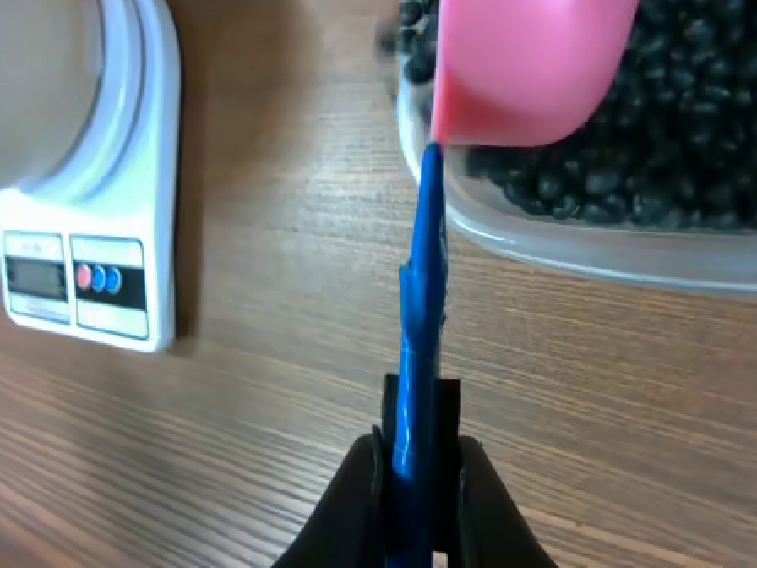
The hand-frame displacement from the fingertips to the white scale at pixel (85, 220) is 19.0 cm to the left, 3.4 cm down and 21.5 cm forward.
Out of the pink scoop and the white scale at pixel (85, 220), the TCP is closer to the pink scoop.
